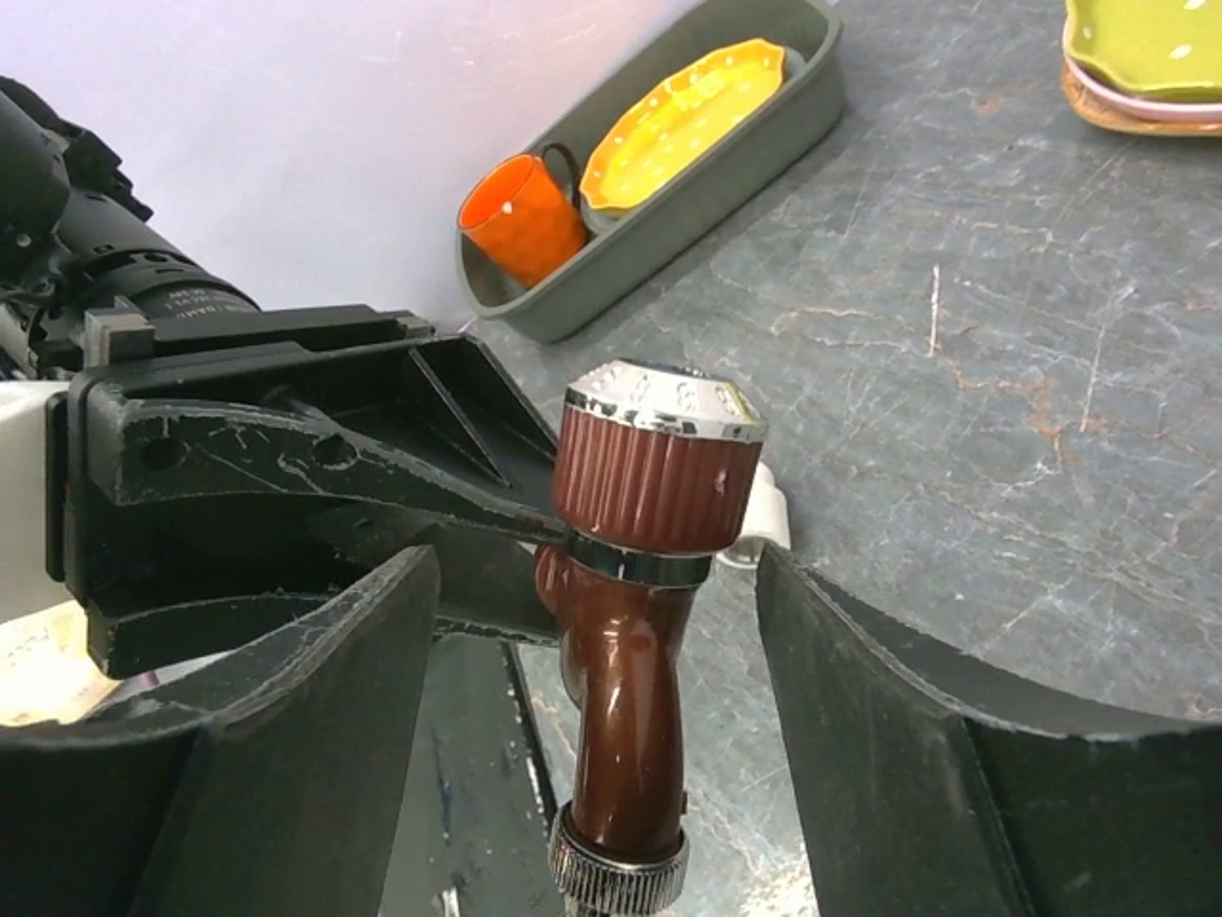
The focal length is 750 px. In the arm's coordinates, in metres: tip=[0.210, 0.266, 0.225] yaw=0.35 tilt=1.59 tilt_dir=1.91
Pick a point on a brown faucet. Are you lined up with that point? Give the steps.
Brown faucet: at (659, 440)
Spot straight below the gripper: (597, 564)
Offset right in the image ≈ 0.028 m
Offset up in the image ≈ -0.001 m
Image right, in the arm's axes = (cos(yaw), sin(yaw)) = (cos(0.35), sin(0.35)) = (0.939, 0.343)
Image up, in the arm's axes = (-sin(yaw), cos(yaw)) = (-0.343, 0.939)
Move = offset right * image right + offset up * image up = 0.028 * (0.939, 0.343) + (-0.001) * (-0.343, 0.939) = (0.027, 0.009) m
Goal = tip + move = (0.210, 0.266) + (0.027, 0.009) = (0.237, 0.275) m
Distance to move = sqrt(0.027^2 + 0.009^2) = 0.028 m
Lined up (within 0.02 m)? 0.028 >= 0.02, so no
